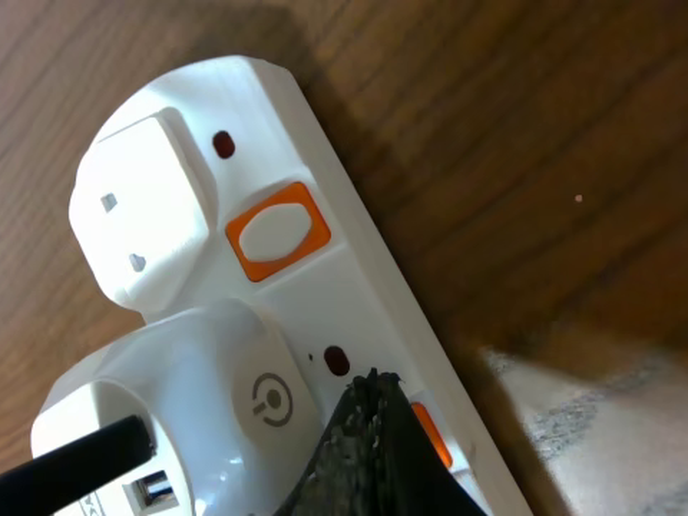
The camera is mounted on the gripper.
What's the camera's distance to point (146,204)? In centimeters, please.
11.4 centimeters
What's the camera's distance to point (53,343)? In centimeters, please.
20.2 centimeters
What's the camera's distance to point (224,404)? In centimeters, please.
7.5 centimeters
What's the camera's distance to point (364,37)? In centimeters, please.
11.3 centimeters
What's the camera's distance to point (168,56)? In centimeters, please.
14.4 centimeters
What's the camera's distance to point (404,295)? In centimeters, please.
11.1 centimeters
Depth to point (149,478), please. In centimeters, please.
8.3 centimeters
